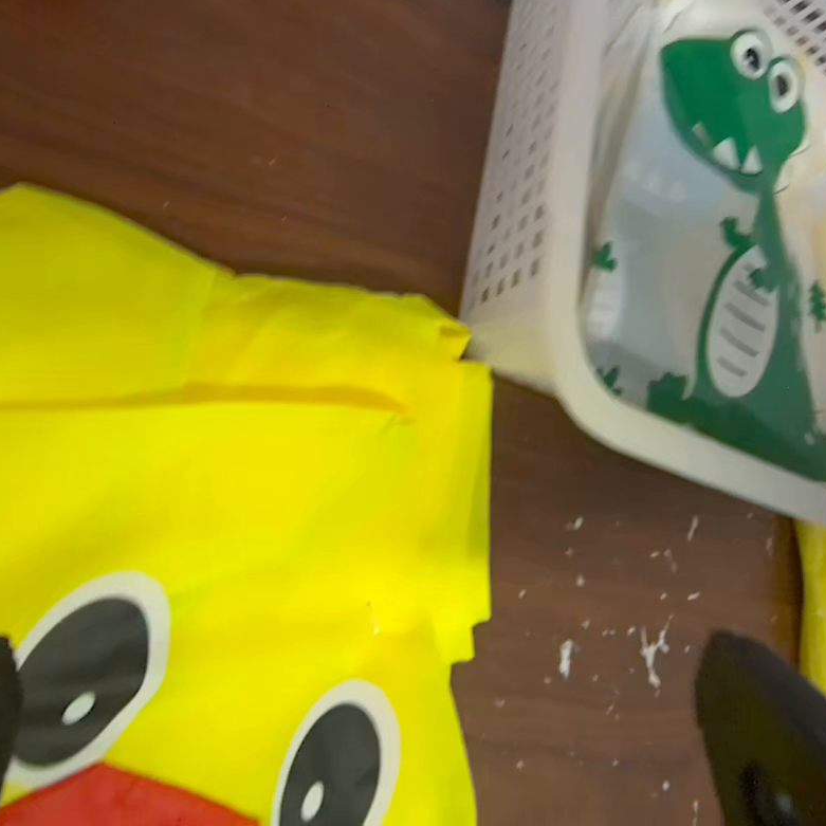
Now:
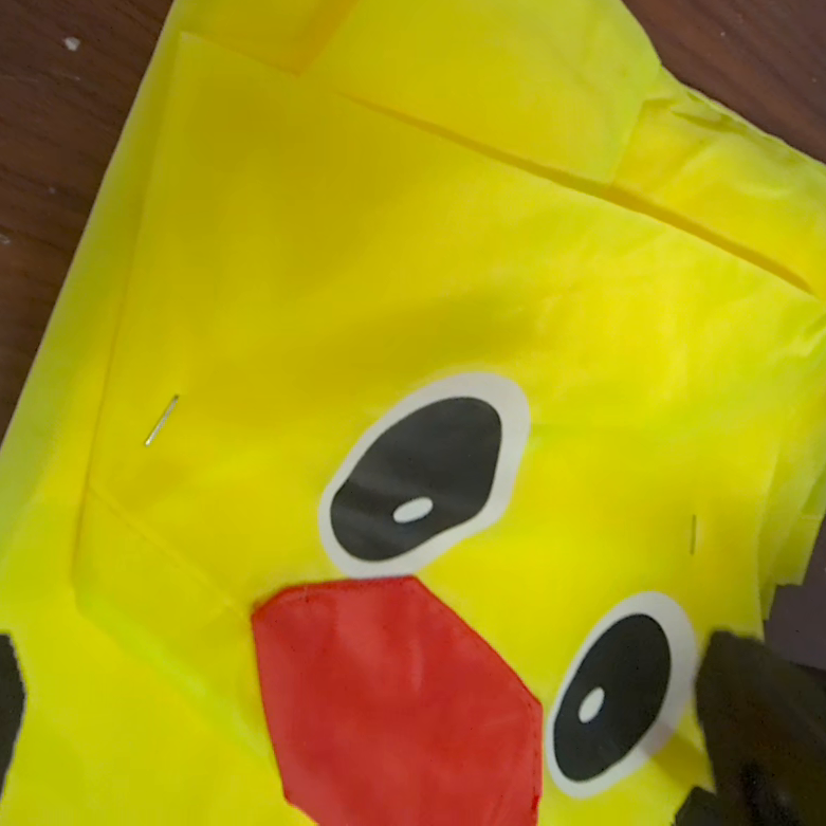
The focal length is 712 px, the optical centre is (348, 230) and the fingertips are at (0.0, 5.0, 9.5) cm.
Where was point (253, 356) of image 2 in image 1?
out of view
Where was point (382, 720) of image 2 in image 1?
out of view
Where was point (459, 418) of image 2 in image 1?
[98, 617]
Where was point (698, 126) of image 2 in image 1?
[255, 308]
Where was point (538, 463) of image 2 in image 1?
[188, 624]
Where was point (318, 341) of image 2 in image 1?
out of view
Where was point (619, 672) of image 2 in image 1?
[331, 762]
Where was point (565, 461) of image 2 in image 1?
[214, 613]
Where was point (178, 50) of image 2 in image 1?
out of view
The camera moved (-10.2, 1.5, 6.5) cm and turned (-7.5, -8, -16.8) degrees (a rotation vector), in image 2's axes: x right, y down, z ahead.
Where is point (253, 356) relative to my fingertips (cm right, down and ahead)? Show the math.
Match in image 1: out of view, so can't triangulate
Depth by eye ≈ 16.5 cm
Right of the camera ≈ -2.2 cm
Down from the camera ≈ 2.7 cm
Offset = (right, down, depth) - fingertips = (-2.2, 2.7, 16.5) - (0.0, 5.0, 9.5) = (-2.2, -2.3, 7.0) cm
Would the fingertips close on that exact spot? no
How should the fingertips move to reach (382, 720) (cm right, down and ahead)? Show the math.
Match in image 1: out of view, so can't triangulate
Depth by eye ≈ 18.3 cm
Right of the camera ≈ 0.9 cm
Down from the camera ≈ 11.8 cm
Offset = (right, down, depth) - fingertips = (0.9, 11.8, 18.3) - (0.0, 5.0, 9.5) = (0.9, 6.8, 8.8) cm
Would the fingertips close on that exact spot? no
